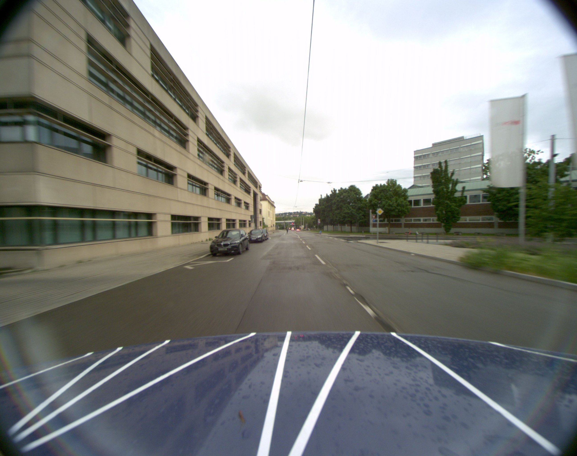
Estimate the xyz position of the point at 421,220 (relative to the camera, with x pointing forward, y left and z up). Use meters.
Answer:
(42.25, -27.41, 1.94)

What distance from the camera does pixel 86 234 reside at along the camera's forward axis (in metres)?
10.5

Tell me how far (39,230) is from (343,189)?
5253 cm

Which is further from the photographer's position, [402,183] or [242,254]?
[402,183]

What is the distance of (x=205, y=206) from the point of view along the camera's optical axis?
23913 millimetres

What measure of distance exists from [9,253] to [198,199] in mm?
14872

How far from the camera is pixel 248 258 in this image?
11.3m

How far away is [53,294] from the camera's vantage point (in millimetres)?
5607

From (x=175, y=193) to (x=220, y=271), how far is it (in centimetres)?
1267

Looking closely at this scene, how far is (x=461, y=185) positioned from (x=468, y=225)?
26.1ft

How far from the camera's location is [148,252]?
46.4 feet

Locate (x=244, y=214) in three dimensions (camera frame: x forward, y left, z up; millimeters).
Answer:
(43944, 9815, 3306)

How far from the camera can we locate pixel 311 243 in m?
19.1

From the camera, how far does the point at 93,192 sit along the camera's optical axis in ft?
33.5

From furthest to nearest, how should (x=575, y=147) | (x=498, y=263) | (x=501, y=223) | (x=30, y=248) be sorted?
(x=501, y=223) → (x=30, y=248) → (x=575, y=147) → (x=498, y=263)

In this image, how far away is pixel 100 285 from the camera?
647 cm

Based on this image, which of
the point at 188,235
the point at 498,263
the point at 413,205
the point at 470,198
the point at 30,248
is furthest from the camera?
the point at 413,205

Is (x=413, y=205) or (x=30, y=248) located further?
(x=413, y=205)

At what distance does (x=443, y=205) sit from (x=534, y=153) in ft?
229

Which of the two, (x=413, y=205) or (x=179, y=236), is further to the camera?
(x=413, y=205)

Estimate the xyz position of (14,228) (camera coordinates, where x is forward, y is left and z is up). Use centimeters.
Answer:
(868, 1180, 10)

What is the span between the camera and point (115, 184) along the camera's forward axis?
1152cm

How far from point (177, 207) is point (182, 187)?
2.25m
